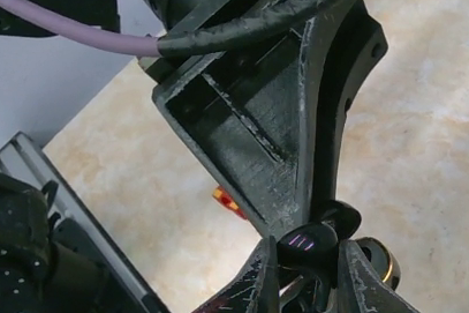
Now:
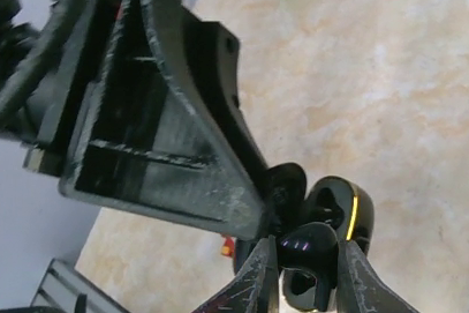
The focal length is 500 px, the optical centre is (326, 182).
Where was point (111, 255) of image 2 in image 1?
[88, 152]
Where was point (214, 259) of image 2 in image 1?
[200, 196]
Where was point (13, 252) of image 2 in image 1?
out of view
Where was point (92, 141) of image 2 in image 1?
[204, 73]
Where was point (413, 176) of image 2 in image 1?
[421, 193]
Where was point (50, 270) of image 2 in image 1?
[12, 142]
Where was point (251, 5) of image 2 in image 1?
out of view
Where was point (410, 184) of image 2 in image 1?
[417, 200]
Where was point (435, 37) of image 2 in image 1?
out of view
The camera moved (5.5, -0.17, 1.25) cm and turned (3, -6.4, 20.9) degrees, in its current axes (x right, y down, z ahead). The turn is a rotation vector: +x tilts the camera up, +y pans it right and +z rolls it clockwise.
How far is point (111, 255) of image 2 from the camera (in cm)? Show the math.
In image 1: (88, 152)
Lens distortion: small
Corrected for the turn = (88, 152) rotated by (-3, 6.4, -20.9) degrees = (161, 252)
Disparity in x = 161 - 111 = 50 px
Pixels from centre = 161 - 326 = -165 px
Depth = (focal length * move right - pixels from centre * move ahead) / disparity = (500 * 5.5 - (-165) * 1.25) / 50 = (2750 - (-206.25)) / 50 = 2956.25 / 50 = 59.1 cm
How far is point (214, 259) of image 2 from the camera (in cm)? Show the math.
In image 1: (200, 196)
Lens distortion: small
Corrected for the turn = (200, 196) rotated by (-3, 6.4, -20.9) degrees = (274, 255)
Disparity in x = 274 - 214 = 60 px
Pixels from centre = 274 - 326 = -52 px
Depth = (focal length * move right - pixels from centre * move ahead) / disparity = (500 * 5.5 - (-52) * 1.25) / 60 = (2750 - (-65)) / 60 = 2815 / 60 = 46.9 cm
